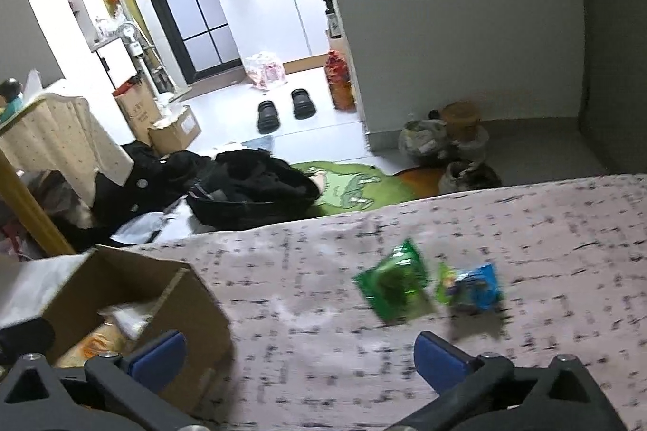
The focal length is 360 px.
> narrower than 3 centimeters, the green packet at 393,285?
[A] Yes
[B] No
[B] No
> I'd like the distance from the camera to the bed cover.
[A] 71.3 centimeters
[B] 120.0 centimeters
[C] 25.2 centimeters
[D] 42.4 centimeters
[C] 25.2 centimeters
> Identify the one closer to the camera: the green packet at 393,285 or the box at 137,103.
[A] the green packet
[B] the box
[A] the green packet
